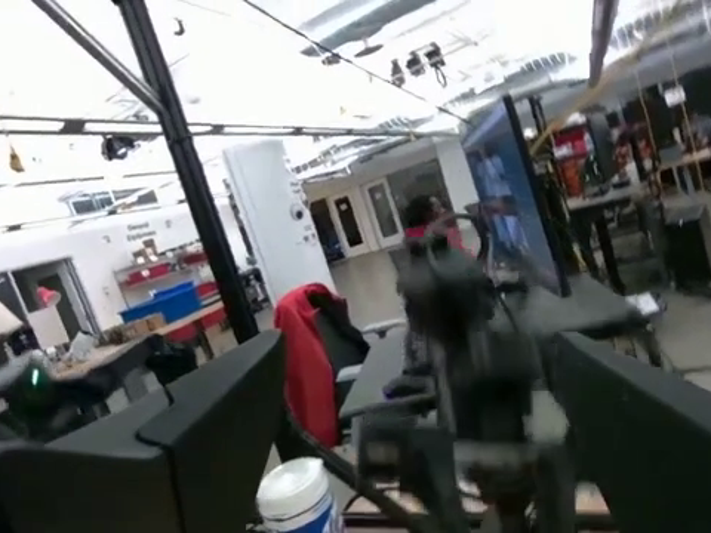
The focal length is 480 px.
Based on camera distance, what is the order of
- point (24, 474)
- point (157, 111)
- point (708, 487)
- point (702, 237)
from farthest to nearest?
point (702, 237)
point (157, 111)
point (708, 487)
point (24, 474)

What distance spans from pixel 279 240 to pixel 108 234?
1847 millimetres

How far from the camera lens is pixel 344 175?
16.588 ft

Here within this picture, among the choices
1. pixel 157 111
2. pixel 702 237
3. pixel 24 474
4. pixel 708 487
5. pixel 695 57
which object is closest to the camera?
pixel 24 474

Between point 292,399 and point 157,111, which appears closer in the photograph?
point 157,111

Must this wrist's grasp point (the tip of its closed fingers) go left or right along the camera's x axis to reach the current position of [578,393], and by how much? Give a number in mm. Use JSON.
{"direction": "right", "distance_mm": 29}

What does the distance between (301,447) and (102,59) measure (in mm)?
676

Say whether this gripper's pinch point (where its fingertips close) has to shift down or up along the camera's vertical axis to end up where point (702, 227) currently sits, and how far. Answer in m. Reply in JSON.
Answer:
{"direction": "up", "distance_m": 0.307}

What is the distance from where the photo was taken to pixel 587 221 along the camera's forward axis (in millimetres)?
3319

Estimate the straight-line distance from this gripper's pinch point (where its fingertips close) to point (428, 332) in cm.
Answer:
26.0

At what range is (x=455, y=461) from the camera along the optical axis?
1.092 feet

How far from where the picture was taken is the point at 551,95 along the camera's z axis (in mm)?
4787

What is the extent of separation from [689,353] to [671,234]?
1.158 m

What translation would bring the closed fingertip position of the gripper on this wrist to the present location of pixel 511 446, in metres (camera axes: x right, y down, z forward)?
(0.093, 0.105, 0.218)

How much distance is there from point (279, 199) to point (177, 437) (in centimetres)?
475.3

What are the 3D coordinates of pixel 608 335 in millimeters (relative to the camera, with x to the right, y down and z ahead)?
(592, 161, 1097)

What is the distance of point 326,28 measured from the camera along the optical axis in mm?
3672

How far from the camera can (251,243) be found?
465.2 cm

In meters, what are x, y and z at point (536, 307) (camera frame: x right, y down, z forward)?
(0.516, 0.116, 1.343)

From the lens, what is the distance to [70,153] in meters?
4.947

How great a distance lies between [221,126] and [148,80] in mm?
3378

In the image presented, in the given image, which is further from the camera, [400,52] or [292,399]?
[400,52]

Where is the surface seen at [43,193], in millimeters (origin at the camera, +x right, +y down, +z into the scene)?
(-3067, -722, 4853)

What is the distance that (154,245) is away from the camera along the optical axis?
16.979ft

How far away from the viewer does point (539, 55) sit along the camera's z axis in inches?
188.68

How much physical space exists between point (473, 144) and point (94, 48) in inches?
38.40

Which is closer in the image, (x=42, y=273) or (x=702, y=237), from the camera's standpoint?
(x=702, y=237)
